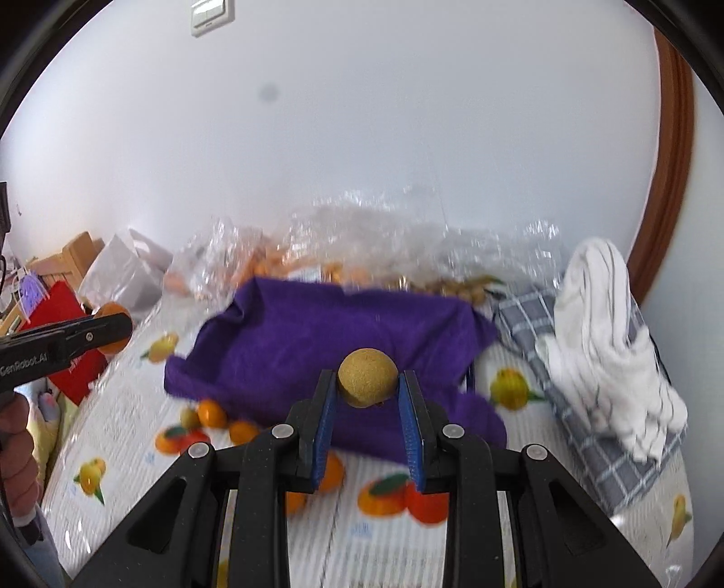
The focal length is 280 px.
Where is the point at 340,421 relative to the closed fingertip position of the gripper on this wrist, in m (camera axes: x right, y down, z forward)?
(-0.028, 0.079, 0.137)

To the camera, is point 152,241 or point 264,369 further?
point 152,241

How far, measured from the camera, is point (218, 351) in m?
0.328

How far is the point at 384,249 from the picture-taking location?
399 mm

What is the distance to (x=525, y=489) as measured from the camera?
54 mm

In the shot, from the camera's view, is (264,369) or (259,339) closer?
(264,369)

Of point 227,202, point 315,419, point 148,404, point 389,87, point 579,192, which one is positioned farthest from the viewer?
point 227,202

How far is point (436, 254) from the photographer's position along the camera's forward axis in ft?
1.153

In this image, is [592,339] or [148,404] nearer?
[592,339]

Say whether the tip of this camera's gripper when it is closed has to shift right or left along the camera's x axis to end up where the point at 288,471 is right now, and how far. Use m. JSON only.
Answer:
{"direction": "left", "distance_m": 0.023}

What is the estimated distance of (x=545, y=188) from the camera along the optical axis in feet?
1.150

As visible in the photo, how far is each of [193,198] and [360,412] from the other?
517 mm

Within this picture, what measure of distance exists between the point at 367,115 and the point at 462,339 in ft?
1.101

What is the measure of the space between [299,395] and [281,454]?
233mm

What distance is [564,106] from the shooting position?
0.254 m

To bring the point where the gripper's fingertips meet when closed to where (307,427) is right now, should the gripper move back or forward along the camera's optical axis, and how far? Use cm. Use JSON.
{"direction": "back", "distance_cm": 4.9}

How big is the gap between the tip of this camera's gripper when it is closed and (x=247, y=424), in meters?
0.182

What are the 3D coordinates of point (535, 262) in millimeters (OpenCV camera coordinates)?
(221, -59, 317)

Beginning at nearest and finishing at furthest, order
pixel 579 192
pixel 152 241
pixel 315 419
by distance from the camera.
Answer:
pixel 315 419
pixel 579 192
pixel 152 241

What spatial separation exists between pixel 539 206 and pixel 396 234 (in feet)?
0.813

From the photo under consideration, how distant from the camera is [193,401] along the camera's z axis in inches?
10.98

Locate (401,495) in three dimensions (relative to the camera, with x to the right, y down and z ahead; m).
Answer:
(0.030, 0.168, 0.208)

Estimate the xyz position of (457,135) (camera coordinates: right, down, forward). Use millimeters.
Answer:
(129, -249, 333)

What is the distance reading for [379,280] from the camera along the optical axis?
1.278 ft

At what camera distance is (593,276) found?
0.244m

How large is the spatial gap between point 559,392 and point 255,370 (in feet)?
1.165

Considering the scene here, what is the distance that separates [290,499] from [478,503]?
7.68 inches
